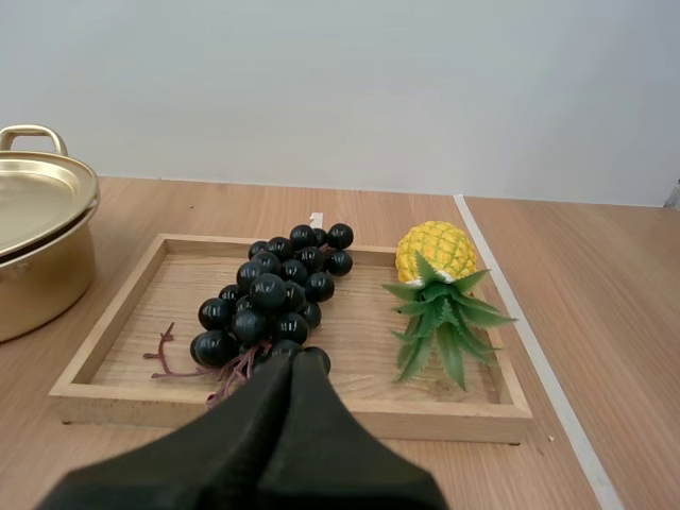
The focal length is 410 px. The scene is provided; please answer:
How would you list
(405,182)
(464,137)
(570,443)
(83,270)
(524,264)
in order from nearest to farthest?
(570,443), (83,270), (524,264), (464,137), (405,182)

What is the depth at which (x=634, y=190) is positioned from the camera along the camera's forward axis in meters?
0.488

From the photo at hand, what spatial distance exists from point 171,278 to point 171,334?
2.40 inches

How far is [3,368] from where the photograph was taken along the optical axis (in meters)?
0.256

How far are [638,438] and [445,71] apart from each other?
346mm

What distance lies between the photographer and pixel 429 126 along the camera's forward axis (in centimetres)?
44.2

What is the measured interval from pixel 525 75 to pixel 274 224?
0.294 m

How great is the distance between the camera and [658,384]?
278 millimetres

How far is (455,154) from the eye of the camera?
1.512 feet

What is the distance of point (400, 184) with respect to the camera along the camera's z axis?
482 mm

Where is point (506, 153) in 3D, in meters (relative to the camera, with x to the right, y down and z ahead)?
(0.183, -0.118, 0.460)

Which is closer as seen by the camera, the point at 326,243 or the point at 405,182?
the point at 326,243

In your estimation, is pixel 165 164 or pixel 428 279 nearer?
pixel 428 279

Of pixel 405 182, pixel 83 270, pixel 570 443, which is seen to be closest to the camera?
pixel 570 443

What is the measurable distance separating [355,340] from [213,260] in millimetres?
143

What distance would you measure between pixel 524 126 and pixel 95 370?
0.450m

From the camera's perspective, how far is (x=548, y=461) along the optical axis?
0.749ft

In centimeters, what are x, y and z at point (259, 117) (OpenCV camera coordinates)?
(-8.8, -15.0, 43.5)

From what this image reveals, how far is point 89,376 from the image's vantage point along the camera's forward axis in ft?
0.789

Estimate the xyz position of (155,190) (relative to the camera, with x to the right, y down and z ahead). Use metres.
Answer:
(-0.207, -0.076, 0.454)

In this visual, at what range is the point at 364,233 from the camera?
41.1 cm

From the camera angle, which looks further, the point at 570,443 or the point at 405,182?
the point at 405,182

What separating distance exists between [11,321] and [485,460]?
30.4 centimetres
